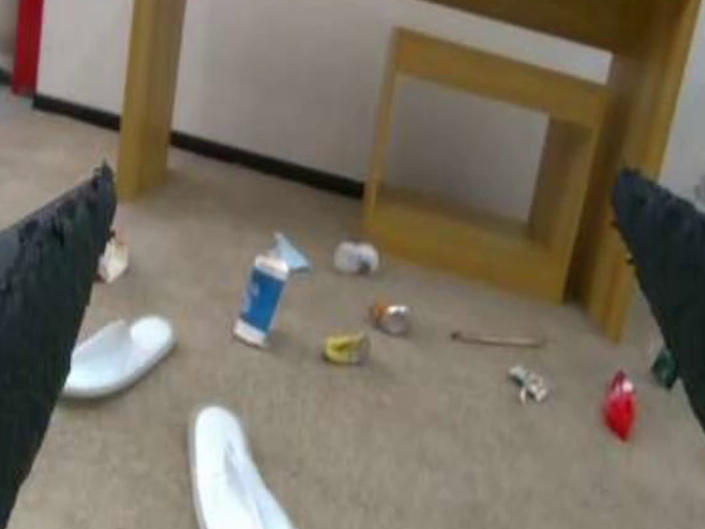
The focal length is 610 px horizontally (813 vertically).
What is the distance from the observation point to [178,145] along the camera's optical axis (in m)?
2.128

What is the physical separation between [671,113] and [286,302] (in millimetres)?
994

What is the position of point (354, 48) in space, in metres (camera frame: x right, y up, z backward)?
(0.000, 0.567, -2.088)

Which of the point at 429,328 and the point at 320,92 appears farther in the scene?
the point at 320,92

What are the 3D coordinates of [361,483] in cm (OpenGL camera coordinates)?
(1.0, -23.1, -88.7)

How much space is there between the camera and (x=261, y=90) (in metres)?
2.106

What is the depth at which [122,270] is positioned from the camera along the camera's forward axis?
3.989 feet

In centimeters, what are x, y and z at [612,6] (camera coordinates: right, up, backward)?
(74.1, 55.6, -174.2)

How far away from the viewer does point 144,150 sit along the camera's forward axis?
165.1 cm

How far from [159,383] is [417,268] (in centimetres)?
89.0

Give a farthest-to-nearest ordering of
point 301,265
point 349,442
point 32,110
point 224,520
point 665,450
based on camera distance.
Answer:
point 32,110
point 301,265
point 665,450
point 349,442
point 224,520

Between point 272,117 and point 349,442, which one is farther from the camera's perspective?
point 272,117

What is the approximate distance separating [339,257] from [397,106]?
74.8 cm

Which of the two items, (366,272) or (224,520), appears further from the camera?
(366,272)

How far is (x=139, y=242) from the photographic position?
53.77 inches

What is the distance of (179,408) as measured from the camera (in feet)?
3.001

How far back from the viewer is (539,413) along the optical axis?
3.907 ft

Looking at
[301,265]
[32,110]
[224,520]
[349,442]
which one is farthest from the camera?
[32,110]

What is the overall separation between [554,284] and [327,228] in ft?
2.131

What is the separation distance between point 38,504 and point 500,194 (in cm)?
175.8

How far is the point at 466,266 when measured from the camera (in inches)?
68.42

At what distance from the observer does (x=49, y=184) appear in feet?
4.982

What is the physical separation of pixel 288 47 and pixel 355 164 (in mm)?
389
